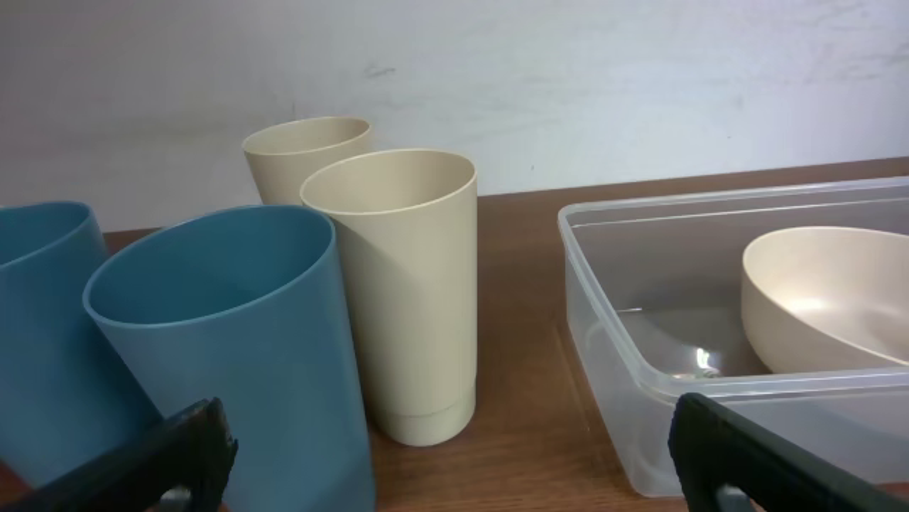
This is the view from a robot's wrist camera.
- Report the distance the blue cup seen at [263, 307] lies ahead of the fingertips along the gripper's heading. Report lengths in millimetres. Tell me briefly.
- 68 mm from the fingertips.
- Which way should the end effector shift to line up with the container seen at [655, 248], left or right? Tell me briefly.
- I'd say right.
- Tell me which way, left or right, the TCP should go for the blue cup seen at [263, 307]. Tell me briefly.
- left
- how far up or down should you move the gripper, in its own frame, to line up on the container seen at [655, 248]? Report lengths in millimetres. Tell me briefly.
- It's 81 mm down in the gripper's frame.
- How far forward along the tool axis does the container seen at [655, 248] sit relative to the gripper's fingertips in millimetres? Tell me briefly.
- 258 mm along the approach axis.
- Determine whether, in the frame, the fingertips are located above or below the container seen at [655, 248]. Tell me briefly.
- The fingertips appear below the container seen at [655, 248] in the frame.
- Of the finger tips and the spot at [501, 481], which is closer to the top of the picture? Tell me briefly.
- The finger tips are closer to the top edge than the spot at [501, 481].
